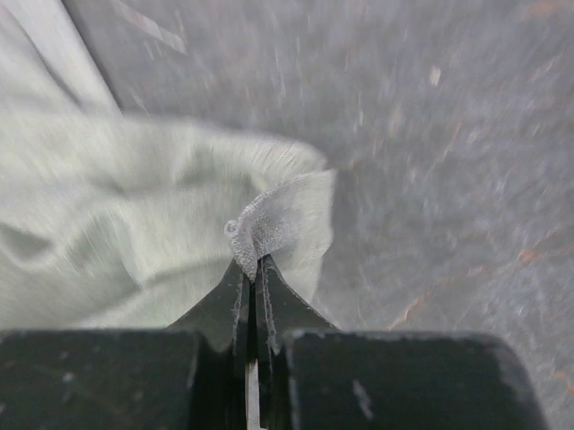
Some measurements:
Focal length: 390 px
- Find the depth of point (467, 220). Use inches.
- 12.1 in.
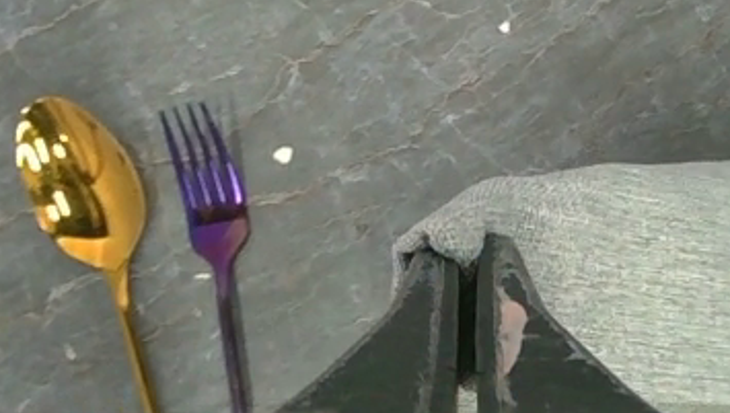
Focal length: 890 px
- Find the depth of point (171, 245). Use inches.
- 14.0 in.
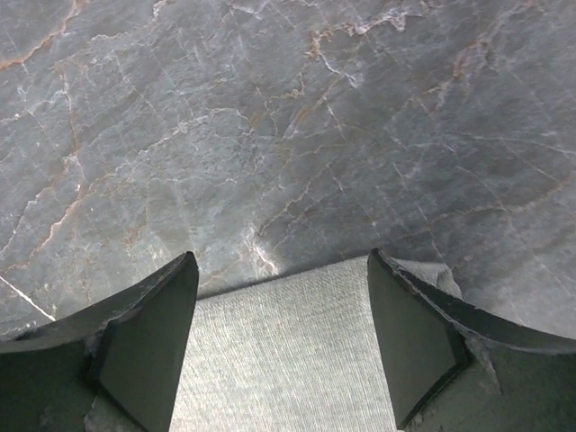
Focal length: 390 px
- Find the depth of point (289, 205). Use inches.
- 6.7 in.
